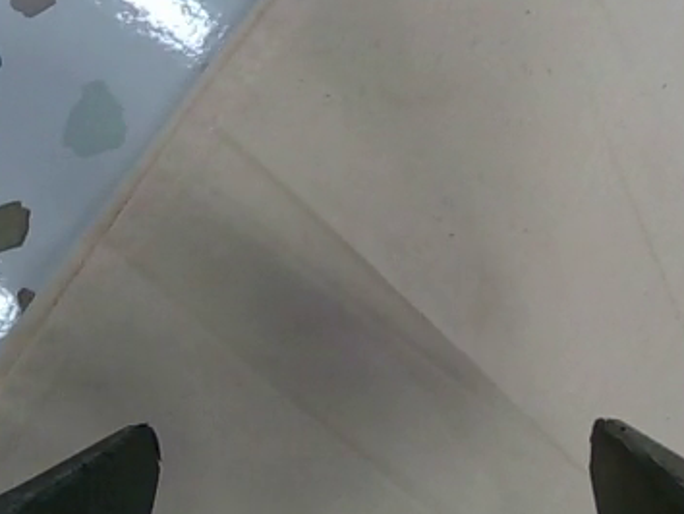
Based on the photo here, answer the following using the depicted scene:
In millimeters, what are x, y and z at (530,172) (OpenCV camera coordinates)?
(46, -20, 180)

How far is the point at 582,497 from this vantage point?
19.3cm

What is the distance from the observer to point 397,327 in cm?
17.8

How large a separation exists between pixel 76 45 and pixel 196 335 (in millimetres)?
64

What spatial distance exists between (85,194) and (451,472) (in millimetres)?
107

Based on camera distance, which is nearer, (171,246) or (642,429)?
(171,246)

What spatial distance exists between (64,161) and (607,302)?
0.131 meters

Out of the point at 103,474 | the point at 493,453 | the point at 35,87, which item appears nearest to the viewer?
the point at 103,474

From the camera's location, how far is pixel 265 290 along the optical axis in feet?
0.564

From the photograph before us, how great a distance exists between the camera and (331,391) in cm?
17.7

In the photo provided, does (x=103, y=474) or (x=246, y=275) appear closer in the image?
(x=103, y=474)

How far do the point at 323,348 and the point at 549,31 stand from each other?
9.2cm

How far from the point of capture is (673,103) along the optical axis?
18.5cm

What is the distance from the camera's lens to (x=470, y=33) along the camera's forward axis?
0.571 ft

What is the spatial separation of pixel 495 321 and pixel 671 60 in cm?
7.9

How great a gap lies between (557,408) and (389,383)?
0.046m

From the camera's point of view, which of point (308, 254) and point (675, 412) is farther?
point (675, 412)

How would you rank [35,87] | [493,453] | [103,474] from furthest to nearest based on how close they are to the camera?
1. [493,453]
2. [35,87]
3. [103,474]

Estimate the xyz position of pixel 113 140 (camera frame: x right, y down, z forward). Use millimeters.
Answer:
(-47, -24, 163)

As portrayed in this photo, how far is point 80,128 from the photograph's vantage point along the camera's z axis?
0.162 m

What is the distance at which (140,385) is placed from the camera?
0.169 m

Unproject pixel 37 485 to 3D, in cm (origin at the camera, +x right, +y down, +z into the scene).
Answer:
(-4.3, 3.3, 11.0)

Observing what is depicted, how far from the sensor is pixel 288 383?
0.175 metres
